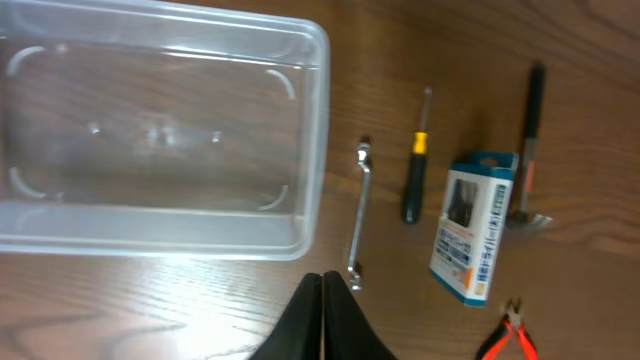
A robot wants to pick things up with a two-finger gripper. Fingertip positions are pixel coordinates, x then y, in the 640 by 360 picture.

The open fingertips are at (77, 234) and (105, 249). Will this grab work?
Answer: No

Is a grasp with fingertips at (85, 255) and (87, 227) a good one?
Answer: Yes

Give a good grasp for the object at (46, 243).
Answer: [[91, 227], [91, 256]]

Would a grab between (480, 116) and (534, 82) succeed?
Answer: No

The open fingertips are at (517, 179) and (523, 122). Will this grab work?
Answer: No

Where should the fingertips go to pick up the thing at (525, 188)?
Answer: [[499, 153], [540, 162]]

